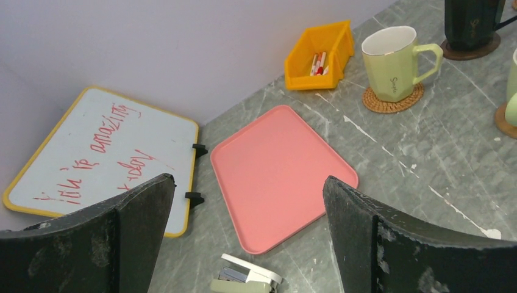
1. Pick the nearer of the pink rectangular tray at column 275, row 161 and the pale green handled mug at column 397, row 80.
pale green handled mug
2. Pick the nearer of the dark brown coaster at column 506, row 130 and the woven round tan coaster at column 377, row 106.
dark brown coaster
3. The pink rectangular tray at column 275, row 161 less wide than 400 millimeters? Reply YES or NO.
YES.
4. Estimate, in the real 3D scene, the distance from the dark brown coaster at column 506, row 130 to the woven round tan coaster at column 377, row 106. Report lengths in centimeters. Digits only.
18.9
